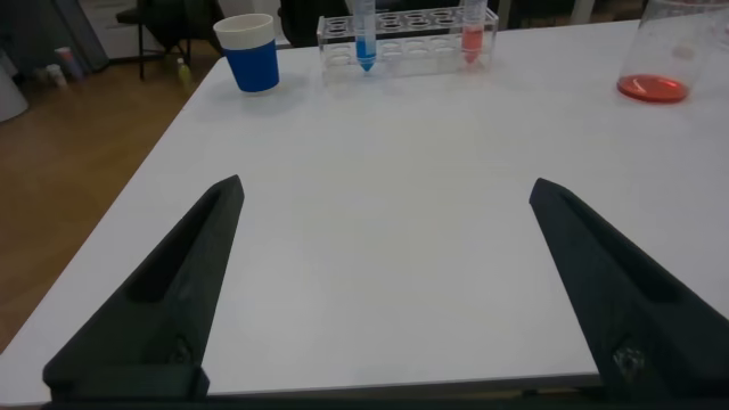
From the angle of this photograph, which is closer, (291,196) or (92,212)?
(291,196)

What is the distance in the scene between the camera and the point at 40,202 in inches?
61.67

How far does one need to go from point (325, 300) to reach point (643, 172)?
0.313 m

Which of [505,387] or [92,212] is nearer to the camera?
[505,387]

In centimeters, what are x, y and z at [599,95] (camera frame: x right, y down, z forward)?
(29.5, -13.2, 44.5)

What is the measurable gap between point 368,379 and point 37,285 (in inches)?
58.60

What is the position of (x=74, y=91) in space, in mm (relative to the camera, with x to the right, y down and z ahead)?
(-1907, -752, 2447)

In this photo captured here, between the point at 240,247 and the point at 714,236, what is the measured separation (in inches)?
14.62

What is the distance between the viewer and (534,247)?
0.283 metres

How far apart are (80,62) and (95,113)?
779 millimetres

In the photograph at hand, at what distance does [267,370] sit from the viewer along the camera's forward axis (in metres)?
0.228

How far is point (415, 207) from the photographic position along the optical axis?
0.325m

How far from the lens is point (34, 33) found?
8.093 feet

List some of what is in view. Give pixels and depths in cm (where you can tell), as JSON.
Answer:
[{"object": "blue tube", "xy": [363, 34], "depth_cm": 48.2}, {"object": "red tube", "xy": [471, 31], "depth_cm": 48.6}, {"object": "beaker", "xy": [672, 51]}]

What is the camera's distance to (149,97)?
7.518 ft

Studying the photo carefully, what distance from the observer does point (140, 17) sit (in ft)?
7.256

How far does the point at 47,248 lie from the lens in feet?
4.427

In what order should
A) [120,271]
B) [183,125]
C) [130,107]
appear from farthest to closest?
[130,107]
[183,125]
[120,271]
